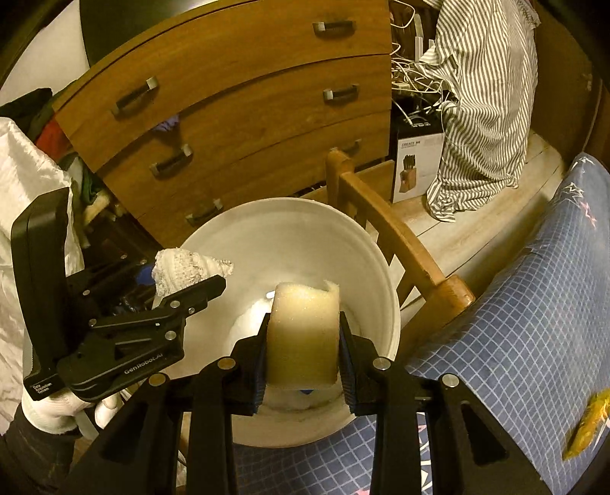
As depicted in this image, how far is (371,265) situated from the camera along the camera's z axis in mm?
208

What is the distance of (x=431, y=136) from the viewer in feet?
2.043

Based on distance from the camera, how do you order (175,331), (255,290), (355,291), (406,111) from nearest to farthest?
(175,331) < (355,291) < (255,290) < (406,111)

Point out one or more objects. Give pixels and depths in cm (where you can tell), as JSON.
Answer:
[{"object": "cloth", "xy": [183, 267], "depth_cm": 15.8}, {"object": "striped shirt", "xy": [480, 95]}, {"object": "blue checked sheet", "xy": [515, 305]}, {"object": "pale yellow foam block", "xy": [305, 328], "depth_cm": 9.9}, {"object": "yellow wrapper", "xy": [587, 427]}, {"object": "white bucket", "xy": [267, 202]}]

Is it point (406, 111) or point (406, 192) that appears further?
point (406, 192)

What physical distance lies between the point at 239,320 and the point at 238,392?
25.6 cm

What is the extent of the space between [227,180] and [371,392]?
55.5 cm

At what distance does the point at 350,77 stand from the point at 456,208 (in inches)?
26.86

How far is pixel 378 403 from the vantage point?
0.205ft

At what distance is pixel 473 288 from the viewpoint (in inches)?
26.02

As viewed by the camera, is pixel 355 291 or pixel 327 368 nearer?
pixel 327 368

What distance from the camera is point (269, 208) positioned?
0.244 m

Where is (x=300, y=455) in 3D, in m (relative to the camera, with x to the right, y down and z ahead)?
(-0.004, 0.169, 0.152)

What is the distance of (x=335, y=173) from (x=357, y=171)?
1.499 ft

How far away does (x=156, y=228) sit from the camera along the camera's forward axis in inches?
20.61

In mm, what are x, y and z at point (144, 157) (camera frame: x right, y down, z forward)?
(-335, -216, 371)

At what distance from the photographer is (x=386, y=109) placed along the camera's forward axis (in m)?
0.524

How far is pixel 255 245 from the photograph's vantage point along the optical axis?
0.276 m
